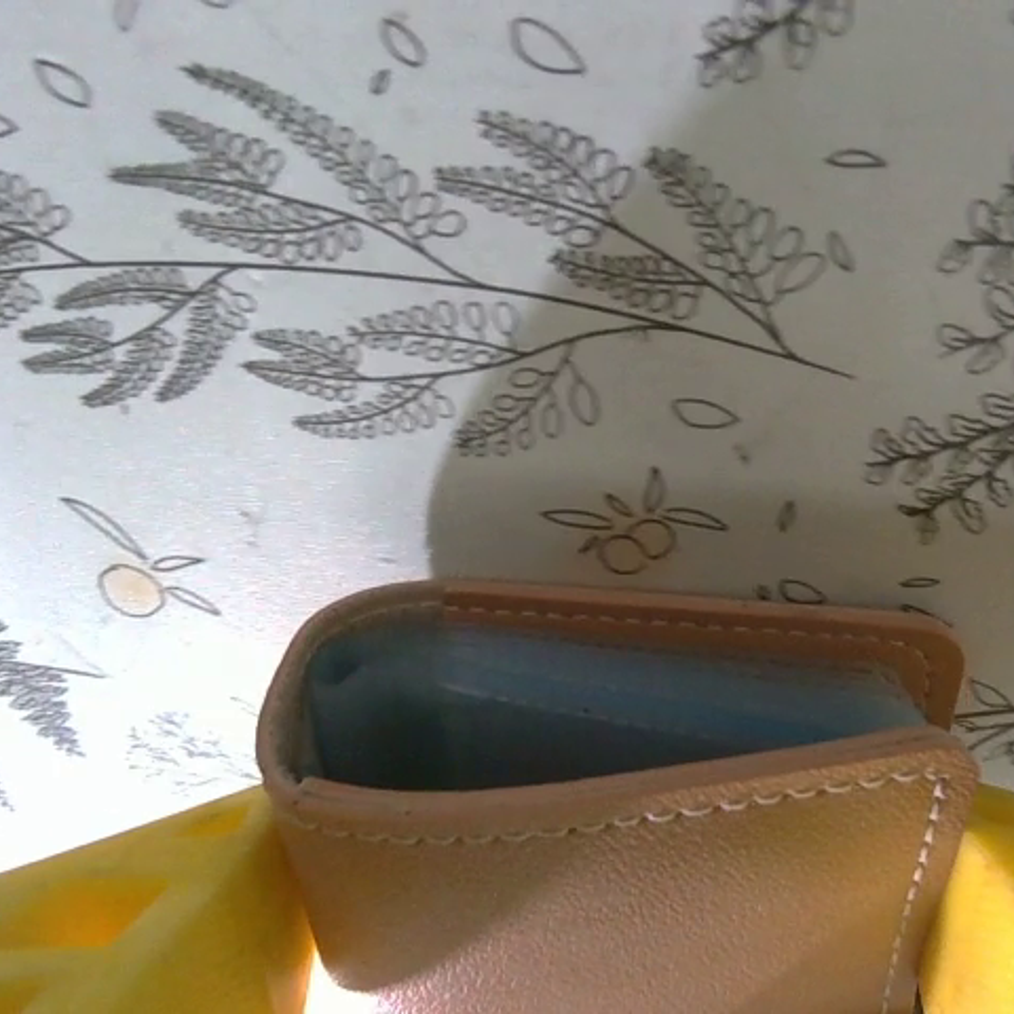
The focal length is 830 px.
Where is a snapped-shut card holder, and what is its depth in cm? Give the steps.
Location: (562, 801)
Edges: (273, 798), (968, 798)
Apparent size = 968 - 273 = 695 px
Physical size ≈ 6.1 cm
Distance from the camera = focal length × physical size / apparent size = 830 × 6.1 / 695 = 7.3 cm
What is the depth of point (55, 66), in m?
0.079
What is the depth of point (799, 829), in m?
0.071
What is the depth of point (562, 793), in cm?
6.9
